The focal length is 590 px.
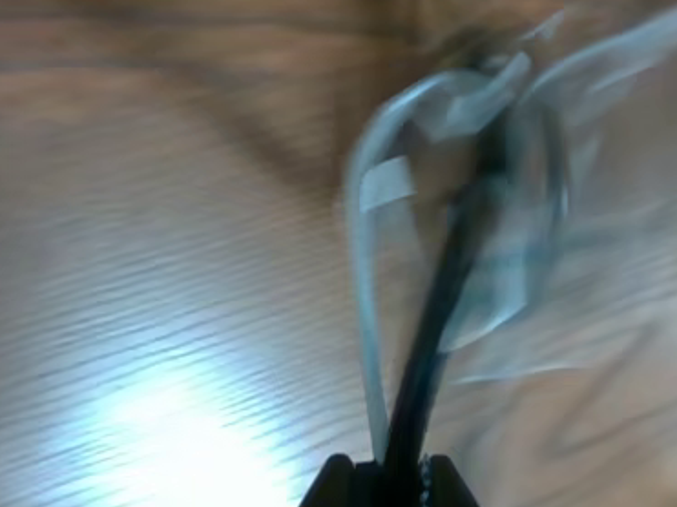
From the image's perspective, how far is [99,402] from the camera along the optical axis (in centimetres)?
22.5

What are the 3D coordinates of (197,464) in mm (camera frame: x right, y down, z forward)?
(-57, 86, 245)

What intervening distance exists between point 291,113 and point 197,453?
5.54 inches

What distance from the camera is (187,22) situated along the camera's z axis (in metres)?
0.21

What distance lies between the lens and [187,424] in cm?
24.0

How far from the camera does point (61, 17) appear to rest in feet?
0.65

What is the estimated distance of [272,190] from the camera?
0.23 metres

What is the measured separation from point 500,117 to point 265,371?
155 mm

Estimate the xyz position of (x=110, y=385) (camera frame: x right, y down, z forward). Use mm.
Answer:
(-84, 49, 225)

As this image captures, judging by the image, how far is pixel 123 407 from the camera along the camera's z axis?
22.9cm

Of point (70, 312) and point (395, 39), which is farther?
point (395, 39)

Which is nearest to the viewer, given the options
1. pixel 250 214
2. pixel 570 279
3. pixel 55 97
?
pixel 55 97

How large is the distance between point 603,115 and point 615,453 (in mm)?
207

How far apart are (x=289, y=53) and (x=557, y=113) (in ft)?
0.45

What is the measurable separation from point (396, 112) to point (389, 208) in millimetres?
41

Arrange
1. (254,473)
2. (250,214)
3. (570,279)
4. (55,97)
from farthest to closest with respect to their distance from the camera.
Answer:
(570,279) → (254,473) → (250,214) → (55,97)

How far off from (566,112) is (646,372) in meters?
0.17

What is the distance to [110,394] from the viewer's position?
0.741ft

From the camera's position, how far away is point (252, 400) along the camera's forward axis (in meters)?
0.25

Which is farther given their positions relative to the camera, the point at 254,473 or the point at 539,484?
the point at 539,484

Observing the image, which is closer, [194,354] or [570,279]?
[194,354]

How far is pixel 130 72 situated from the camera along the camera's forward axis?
0.21 metres

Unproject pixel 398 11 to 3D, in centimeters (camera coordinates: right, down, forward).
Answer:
(2.5, -9.7, 24.1)
